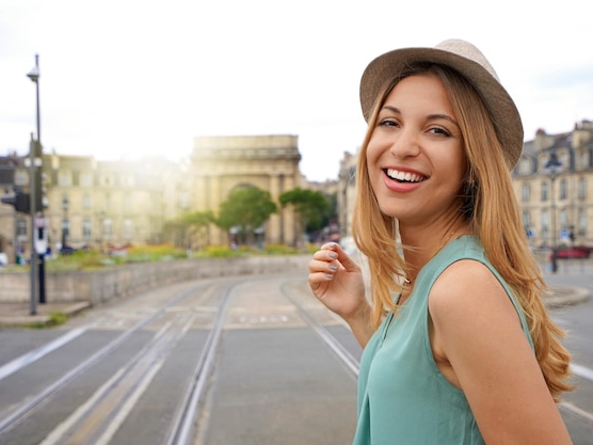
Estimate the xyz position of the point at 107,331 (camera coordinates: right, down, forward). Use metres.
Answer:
(-3.59, 2.07, 11.12)

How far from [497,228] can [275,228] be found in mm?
64126

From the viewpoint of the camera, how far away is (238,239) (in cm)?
6510

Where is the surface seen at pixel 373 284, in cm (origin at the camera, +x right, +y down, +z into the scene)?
(24, 19, 182)

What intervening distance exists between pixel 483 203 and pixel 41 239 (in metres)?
14.5

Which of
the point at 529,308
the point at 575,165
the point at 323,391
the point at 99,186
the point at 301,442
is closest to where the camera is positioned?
the point at 529,308

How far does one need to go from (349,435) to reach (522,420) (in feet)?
13.0

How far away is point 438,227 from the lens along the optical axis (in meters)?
1.60

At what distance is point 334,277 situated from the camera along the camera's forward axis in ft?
7.08

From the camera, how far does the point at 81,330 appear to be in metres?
11.3

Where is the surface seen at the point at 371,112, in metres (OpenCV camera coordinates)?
(0.24, -0.35, 1.86)

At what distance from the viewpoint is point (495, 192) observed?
4.73 ft

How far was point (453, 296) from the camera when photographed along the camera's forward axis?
1.24 meters

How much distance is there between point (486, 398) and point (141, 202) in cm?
5227

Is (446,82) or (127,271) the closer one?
(446,82)

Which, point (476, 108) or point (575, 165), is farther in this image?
point (575, 165)

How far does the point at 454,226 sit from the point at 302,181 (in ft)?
234

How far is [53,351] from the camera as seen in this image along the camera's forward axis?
899 centimetres

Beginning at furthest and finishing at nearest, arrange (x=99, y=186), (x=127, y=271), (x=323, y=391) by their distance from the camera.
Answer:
(x=99, y=186)
(x=127, y=271)
(x=323, y=391)

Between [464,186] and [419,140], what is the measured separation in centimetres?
19

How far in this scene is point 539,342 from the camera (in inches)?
58.2

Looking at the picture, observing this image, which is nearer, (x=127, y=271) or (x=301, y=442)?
(x=301, y=442)

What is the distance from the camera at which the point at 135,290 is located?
20.6 m
